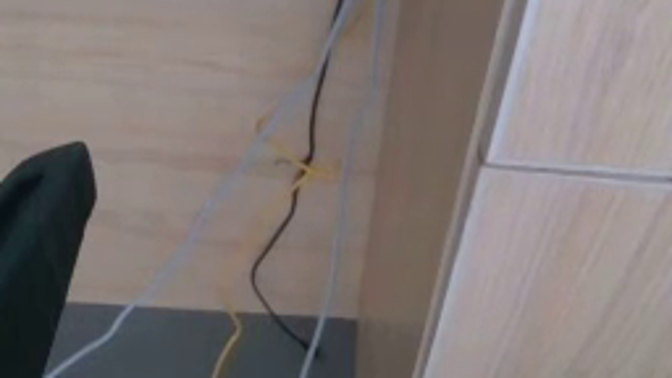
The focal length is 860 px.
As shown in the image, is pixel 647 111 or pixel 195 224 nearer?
pixel 647 111

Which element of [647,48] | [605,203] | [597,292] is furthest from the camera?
[597,292]

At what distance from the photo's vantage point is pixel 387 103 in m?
0.994

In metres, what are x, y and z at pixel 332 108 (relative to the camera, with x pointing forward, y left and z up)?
(1.024, 0.002, 0.091)

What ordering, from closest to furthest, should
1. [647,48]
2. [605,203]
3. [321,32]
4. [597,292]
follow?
[647,48]
[605,203]
[597,292]
[321,32]

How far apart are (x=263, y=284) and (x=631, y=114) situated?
3.017 feet

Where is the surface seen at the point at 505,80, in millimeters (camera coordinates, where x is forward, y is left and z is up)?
(386, -75, 47)

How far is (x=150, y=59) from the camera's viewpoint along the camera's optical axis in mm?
991

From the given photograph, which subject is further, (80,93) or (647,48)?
(80,93)

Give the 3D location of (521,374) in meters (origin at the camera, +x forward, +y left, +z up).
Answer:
(0.552, -0.118, -0.118)

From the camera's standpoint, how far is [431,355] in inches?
21.22

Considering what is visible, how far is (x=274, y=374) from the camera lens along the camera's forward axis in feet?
4.090

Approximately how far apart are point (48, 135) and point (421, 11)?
57.3 cm

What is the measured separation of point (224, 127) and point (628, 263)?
664 mm

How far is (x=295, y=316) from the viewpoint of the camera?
1308mm

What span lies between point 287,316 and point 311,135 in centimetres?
35.8

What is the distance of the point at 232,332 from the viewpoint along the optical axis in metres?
1.287

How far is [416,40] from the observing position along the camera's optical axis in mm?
728

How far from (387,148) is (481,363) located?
0.431 meters

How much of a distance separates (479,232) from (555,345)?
118 millimetres

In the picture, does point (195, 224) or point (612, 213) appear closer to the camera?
point (612, 213)

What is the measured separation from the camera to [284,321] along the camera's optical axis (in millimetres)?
1302

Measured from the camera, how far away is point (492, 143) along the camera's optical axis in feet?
1.348
